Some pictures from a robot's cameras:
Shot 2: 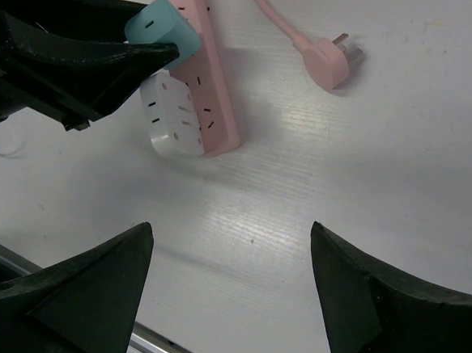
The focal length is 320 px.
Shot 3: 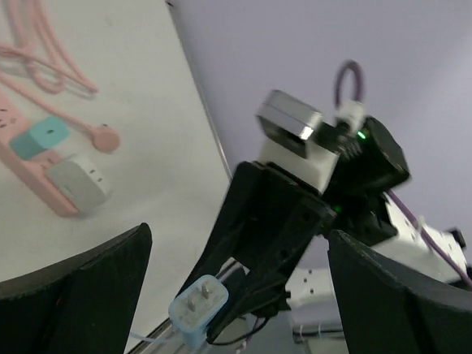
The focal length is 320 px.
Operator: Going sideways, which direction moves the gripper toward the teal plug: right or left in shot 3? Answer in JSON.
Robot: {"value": "left"}
